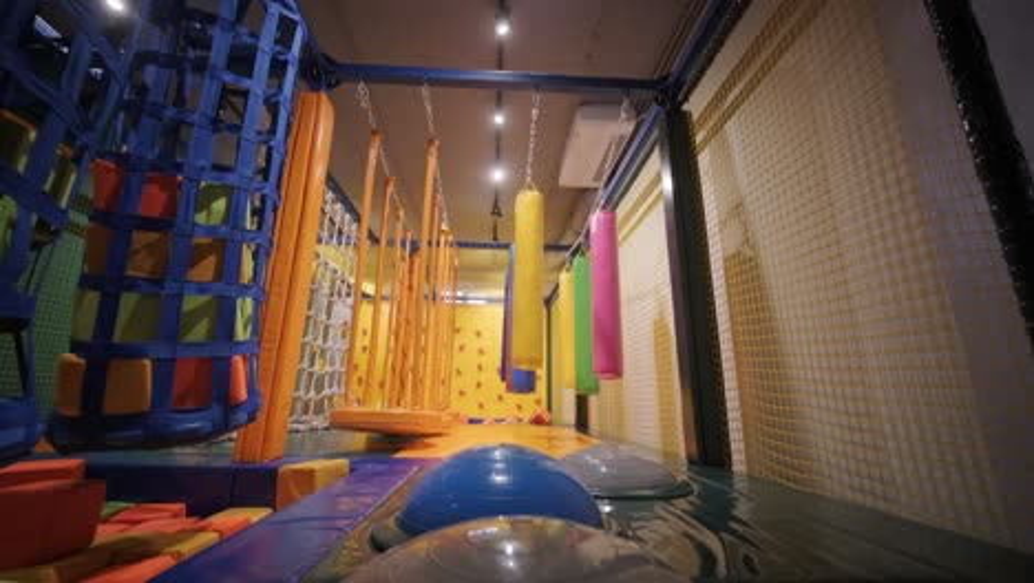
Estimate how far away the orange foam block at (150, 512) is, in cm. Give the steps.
Edge pixels: (105, 518), (186, 511)
Actual size ~ 31.6 cm
Size in pixels = sqrt((186 - 105)**2 + (518 - 511)**2) = 81 px
Focal length ~ 390 px
Depth = focal length * actual size / size in pixels = 390 * 31.6 / 81 = 152.1 cm
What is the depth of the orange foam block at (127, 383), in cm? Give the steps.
Edge pixels: (127, 359), (127, 414)
Actual size ~ 12.6 cm
Size in pixels = 414 - 359 = 55 px
Depth = focal length * actual size / size in pixels = 390 * 12.6 / 55 = 89.3 cm
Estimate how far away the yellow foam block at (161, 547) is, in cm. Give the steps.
Edge pixels: (122, 548), (216, 542)
Actual size ~ 27.3 cm
Size in pixels = sqrt((216 - 122)**2 + (548 - 542)**2) = 94 px
Depth = focal length * actual size / size in pixels = 390 * 27.3 / 94 = 113.3 cm
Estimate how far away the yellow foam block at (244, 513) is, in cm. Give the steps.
Edge pixels: (210, 515), (270, 514)
Actual size ~ 23.1 cm
Size in pixels = sqrt((270 - 210)**2 + (515 - 514)**2) = 60 px
Depth = focal length * actual size / size in pixels = 390 * 23.1 / 60 = 150.2 cm
